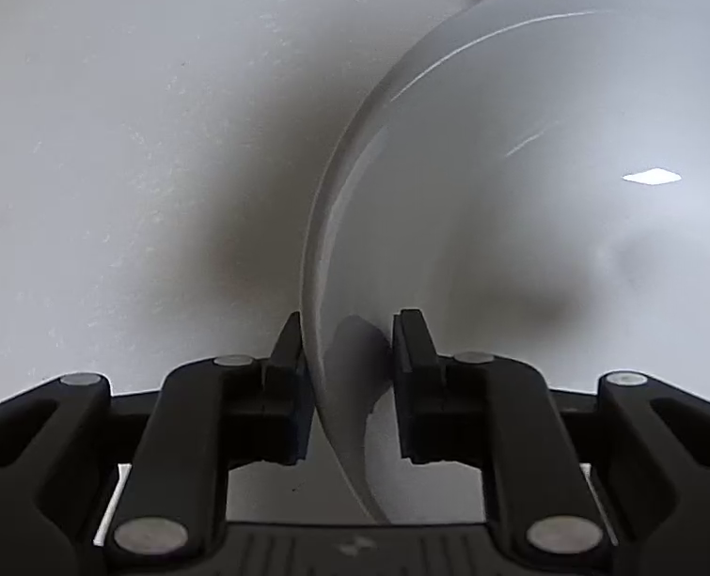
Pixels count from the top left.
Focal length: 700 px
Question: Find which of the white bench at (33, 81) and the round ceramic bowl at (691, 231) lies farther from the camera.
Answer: The white bench

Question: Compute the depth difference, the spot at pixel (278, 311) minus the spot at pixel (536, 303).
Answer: Approximately 4.3cm

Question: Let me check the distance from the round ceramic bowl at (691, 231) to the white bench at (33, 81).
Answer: Approximately 27.8cm

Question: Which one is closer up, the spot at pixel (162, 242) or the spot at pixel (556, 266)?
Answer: The spot at pixel (556, 266)

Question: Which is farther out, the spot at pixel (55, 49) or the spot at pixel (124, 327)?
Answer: The spot at pixel (55, 49)

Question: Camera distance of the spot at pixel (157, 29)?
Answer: Approximately 28.8cm

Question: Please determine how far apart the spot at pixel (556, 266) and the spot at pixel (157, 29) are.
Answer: Approximately 20.3cm

